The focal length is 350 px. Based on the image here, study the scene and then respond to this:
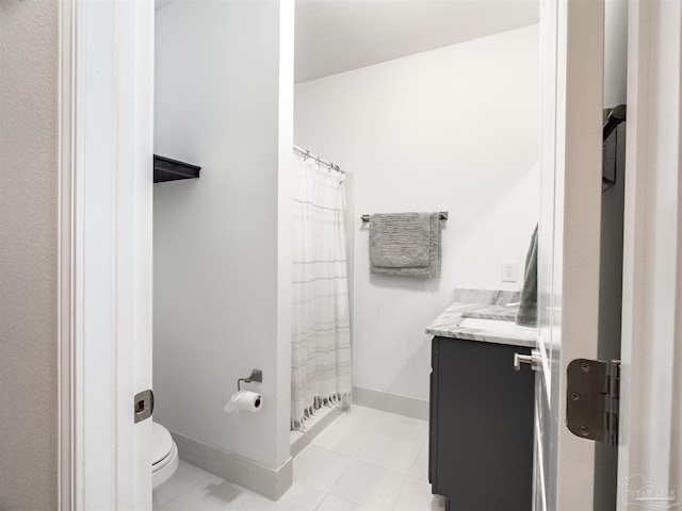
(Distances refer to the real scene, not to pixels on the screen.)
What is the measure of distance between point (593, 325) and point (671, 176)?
0.17 meters

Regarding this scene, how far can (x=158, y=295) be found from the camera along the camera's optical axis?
1.95m

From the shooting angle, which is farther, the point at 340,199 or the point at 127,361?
the point at 340,199

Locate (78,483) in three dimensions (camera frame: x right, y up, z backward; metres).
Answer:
(-0.42, -0.37, -0.56)

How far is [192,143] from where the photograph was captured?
1797 mm

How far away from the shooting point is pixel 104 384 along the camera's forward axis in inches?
23.0

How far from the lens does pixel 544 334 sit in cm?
74

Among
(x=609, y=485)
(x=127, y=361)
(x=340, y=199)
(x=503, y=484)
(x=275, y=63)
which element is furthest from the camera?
(x=340, y=199)

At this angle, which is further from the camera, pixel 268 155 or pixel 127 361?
pixel 268 155

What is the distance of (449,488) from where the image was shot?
1390 millimetres

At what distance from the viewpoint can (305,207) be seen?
2.07 metres

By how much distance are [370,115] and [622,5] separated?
2120 millimetres

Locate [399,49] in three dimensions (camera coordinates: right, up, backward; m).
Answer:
(0.38, 1.35, -2.28)

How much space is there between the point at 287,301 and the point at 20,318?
1063 mm

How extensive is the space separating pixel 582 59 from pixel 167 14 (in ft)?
7.24

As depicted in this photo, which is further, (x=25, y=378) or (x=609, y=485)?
(x=25, y=378)

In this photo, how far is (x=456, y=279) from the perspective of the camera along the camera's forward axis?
224cm

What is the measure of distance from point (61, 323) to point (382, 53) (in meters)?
2.40

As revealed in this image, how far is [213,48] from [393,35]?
109 centimetres

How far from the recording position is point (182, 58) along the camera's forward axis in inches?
72.5

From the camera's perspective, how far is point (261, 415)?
163 cm

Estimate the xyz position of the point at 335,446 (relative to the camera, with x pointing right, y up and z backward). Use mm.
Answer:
(-34, -1114, -2029)

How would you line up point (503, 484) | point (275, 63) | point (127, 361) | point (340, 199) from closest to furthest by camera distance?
1. point (127, 361)
2. point (503, 484)
3. point (275, 63)
4. point (340, 199)
